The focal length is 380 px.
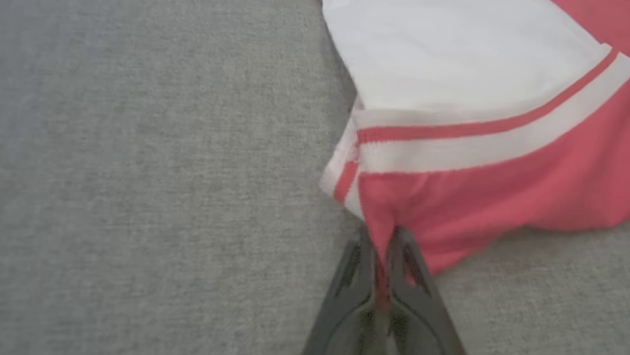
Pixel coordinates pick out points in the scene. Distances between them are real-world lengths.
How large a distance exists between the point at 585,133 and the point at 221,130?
0.410ft

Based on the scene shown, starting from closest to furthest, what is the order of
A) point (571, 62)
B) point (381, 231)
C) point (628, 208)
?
point (381, 231) < point (628, 208) < point (571, 62)

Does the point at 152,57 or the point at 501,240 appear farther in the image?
the point at 152,57

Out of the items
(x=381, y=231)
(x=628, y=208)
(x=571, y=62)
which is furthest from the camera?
(x=571, y=62)

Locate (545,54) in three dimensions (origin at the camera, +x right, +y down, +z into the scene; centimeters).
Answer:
(9.1, -5.0, 14.1)

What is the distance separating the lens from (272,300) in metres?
0.10

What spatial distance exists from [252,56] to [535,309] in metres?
0.13

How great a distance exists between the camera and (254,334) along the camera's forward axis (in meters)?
0.09

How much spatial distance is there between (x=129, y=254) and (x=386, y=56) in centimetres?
10.1

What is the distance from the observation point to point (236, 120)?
0.426 ft

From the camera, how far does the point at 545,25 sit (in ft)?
0.50

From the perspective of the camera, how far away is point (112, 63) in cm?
14.2

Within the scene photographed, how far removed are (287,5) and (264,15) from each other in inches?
0.56

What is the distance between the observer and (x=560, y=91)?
129mm

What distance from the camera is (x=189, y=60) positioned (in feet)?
0.48

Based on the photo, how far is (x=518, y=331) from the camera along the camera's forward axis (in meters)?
0.09

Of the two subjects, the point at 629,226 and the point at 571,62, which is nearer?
the point at 629,226

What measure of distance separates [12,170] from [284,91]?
0.08 metres

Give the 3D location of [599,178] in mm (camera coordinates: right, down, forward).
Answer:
(100, 0, 120)

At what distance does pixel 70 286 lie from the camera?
9.5cm

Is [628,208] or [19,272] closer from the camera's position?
[19,272]

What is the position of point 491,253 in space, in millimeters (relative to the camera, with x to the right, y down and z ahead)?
(54, 23, 109)
